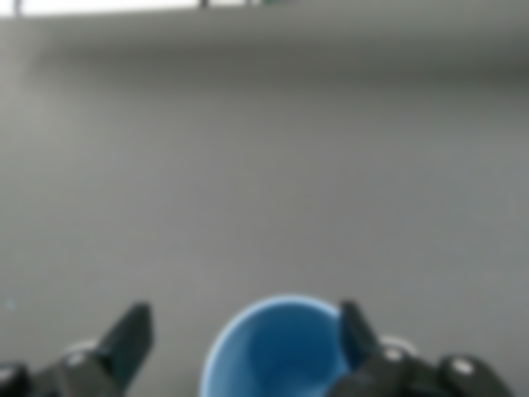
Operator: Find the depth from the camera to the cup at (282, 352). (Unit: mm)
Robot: 221
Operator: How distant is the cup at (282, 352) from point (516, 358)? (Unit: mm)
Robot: 166
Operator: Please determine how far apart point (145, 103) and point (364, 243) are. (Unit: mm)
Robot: 310
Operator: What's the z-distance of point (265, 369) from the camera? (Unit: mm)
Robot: 225
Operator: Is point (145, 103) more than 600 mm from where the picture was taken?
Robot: no
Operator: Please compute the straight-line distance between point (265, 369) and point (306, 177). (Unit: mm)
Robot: 177
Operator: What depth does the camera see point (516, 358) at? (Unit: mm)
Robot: 226
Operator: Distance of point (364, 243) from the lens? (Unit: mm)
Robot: 280
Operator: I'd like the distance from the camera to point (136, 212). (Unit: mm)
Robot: 316
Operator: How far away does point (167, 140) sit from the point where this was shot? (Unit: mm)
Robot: 363
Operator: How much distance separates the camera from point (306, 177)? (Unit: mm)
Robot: 321
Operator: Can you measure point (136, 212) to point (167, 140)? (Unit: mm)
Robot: 95
